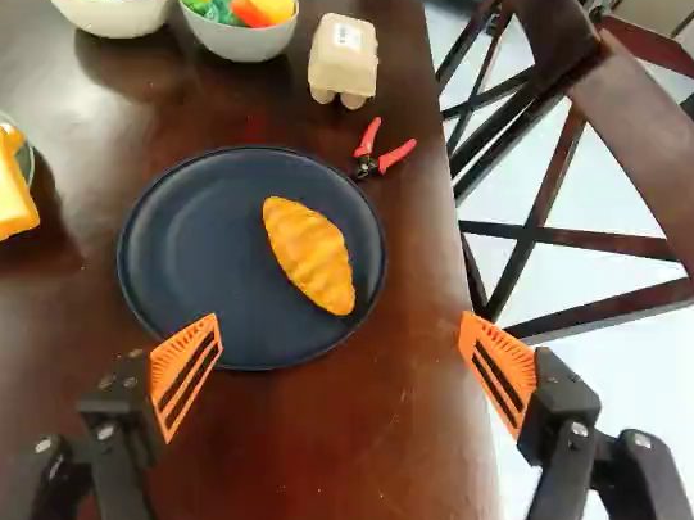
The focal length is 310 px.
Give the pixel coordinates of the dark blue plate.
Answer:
(194, 243)

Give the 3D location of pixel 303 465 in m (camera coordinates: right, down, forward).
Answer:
(-0.035, 0.163, 0.240)

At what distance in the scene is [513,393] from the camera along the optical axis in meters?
0.127

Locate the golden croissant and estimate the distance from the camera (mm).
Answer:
[309, 256], 279 mm

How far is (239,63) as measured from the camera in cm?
46.6

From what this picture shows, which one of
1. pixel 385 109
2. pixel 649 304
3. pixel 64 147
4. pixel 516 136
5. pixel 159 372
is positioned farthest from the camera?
pixel 516 136

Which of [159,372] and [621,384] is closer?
[159,372]

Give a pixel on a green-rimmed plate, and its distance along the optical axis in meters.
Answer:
(23,157), 0.297 meters

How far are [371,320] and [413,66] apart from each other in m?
0.503

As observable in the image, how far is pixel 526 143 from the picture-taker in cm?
171.1

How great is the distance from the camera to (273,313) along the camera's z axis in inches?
11.44

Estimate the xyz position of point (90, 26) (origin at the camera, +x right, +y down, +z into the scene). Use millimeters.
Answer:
(-345, -315, 389)

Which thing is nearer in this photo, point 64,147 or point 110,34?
point 64,147

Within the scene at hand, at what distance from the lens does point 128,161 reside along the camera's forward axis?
34.2cm

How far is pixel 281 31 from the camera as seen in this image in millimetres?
425

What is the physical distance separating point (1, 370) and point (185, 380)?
8.39 inches

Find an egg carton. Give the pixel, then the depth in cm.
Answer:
(345, 59), 40.9 cm

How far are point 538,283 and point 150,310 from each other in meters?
1.351

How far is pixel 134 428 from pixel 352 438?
0.191 metres

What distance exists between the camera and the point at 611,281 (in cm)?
133.4

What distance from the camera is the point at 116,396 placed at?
107 millimetres
